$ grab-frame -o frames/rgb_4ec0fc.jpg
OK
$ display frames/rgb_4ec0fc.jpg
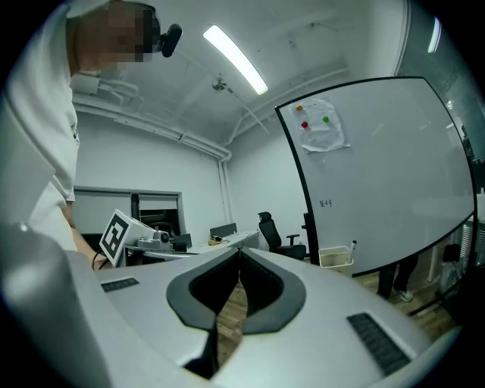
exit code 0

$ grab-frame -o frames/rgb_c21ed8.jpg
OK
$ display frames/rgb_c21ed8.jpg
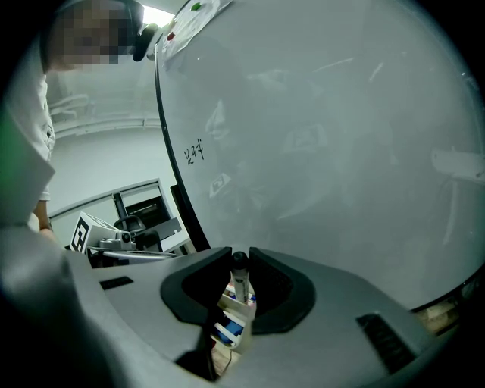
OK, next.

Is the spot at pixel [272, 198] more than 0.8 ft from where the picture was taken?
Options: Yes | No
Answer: No
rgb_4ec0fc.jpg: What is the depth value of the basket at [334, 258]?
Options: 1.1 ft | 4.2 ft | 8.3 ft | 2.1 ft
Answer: 1.1 ft
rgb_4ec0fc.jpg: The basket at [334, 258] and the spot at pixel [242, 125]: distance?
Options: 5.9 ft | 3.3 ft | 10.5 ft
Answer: 10.5 ft
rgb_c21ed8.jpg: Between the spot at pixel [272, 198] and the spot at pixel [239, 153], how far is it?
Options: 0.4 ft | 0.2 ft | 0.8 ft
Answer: 0.2 ft
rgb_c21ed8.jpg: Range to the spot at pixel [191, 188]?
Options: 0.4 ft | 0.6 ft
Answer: 0.6 ft
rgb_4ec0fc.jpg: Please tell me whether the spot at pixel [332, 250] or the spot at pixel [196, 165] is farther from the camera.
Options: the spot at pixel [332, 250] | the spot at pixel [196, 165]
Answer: the spot at pixel [196, 165]
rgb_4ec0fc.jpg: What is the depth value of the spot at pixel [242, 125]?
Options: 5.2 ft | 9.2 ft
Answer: 9.2 ft
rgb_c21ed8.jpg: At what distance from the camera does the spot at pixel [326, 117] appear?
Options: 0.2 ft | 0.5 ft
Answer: 0.2 ft
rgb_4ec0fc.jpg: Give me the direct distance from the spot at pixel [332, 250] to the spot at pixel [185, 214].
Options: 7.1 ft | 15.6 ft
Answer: 7.1 ft
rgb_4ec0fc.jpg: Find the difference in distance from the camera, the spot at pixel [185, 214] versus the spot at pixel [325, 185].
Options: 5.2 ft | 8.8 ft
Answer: 5.2 ft
